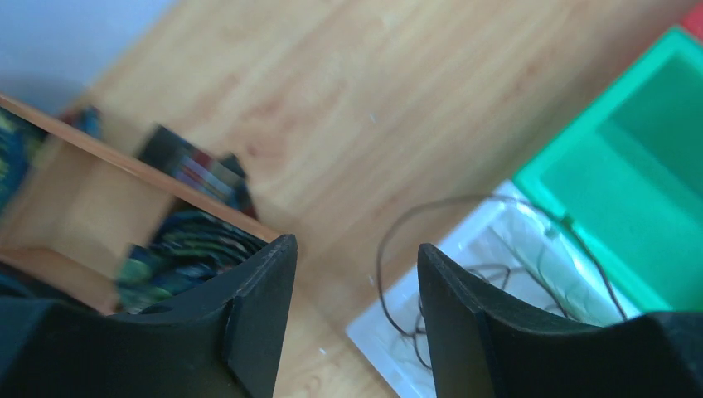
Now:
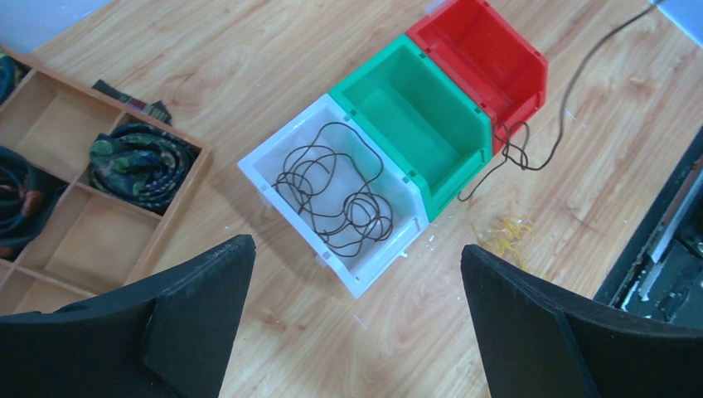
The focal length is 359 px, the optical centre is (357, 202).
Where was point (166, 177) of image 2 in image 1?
hidden
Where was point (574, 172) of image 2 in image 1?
out of view
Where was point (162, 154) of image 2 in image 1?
[221, 271]
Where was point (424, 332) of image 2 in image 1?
out of view
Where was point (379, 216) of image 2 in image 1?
hidden
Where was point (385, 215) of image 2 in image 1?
hidden
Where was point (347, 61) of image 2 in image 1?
[523, 67]
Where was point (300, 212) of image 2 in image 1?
hidden
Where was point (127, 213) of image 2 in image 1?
hidden
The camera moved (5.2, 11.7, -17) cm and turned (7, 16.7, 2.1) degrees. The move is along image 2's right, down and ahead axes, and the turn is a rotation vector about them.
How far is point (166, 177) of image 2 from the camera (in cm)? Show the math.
Match in image 1: hidden, so can't triangulate
Estimated depth: about 34.1 cm
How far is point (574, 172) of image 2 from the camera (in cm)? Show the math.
Match in image 1: out of view, so can't triangulate
Estimated depth: about 50.1 cm
